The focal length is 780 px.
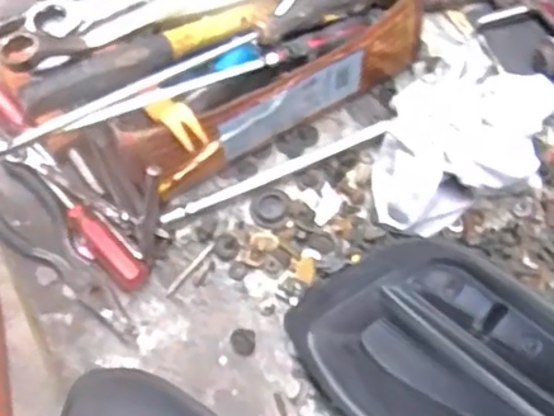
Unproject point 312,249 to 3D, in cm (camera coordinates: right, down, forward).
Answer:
(2.7, 3.1, 59.3)

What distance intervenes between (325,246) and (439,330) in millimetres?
126

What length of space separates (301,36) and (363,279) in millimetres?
186

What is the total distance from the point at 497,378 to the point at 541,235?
0.442ft

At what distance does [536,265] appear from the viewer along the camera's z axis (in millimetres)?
559

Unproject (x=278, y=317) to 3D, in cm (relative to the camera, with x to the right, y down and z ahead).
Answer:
(0.1, 8.0, 57.2)

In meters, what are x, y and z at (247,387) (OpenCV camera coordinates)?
(-0.020, 0.126, 0.554)

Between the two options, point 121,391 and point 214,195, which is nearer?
point 121,391

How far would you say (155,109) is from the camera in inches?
21.82

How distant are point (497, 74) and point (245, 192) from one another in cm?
22.6

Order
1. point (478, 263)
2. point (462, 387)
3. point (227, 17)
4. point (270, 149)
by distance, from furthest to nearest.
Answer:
point (270, 149) → point (227, 17) → point (462, 387) → point (478, 263)

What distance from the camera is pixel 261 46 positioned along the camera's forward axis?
22.27 inches

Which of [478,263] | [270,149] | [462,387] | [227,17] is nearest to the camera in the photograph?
[478,263]

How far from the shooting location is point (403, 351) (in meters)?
0.53

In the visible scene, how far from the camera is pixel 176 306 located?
585 mm

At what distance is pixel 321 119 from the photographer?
0.64 m

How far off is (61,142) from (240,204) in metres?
0.15

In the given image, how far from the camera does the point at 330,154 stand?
24.43 inches

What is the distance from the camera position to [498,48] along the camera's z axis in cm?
64.1

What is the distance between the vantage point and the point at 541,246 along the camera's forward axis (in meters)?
0.56

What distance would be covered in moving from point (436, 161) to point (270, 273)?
15.1 centimetres

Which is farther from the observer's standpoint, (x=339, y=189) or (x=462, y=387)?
(x=339, y=189)

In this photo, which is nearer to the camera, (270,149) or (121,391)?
(121,391)
